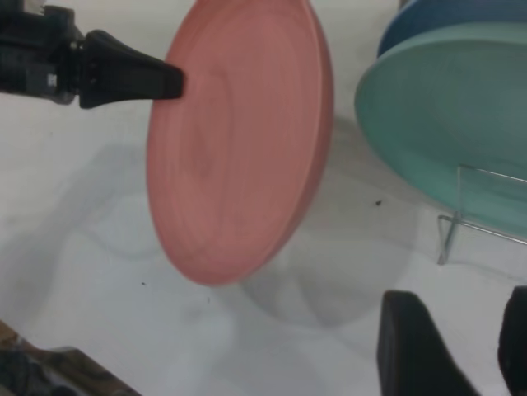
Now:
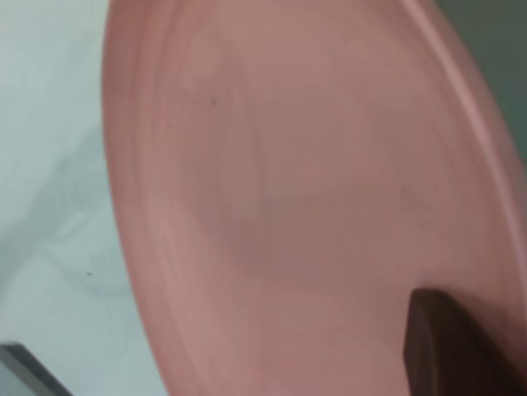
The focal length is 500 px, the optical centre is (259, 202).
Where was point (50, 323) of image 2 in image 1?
[104, 328]
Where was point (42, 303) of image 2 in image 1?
[94, 310]
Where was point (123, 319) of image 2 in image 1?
[176, 321]
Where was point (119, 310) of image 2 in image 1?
[173, 313]
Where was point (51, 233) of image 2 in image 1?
[101, 249]
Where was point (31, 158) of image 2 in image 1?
[78, 185]
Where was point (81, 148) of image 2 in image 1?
[129, 176]
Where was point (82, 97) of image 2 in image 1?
[128, 133]
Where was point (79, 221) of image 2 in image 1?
[129, 239]
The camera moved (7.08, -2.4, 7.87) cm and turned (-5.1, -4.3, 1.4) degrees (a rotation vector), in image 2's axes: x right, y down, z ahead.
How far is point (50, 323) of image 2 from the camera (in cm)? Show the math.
Match in image 1: (104, 328)
Lens distortion: small
Without the rotation = (104, 328) rotated by (5.1, 4.3, -1.4) degrees = (149, 283)
Parallax in x = 149 - 50 = 99 px
Pixels from centre = 149 - 259 = -110 px
Depth = (focal length * move right - pixels from centre * move ahead) / parallax = (500 * 7.08 - (-110) * 7.87) / 99 = (3540 - (-865.7)) / 99 = 4405.7 / 99 = 44.5 cm
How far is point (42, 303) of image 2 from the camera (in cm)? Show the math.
Match in image 1: (94, 310)
Lens distortion: small
Without the rotation = (94, 310) rotated by (5.1, 4.3, -1.4) degrees = (139, 266)
Parallax in x = 139 - 42 = 97 px
Pixels from centre = 139 - 259 = -120 px
Depth = (focal length * move right - pixels from centre * move ahead) / parallax = (500 * 7.08 - (-120) * 7.87) / 97 = (3540 - (-944.4)) / 97 = 4484.4 / 97 = 46.2 cm
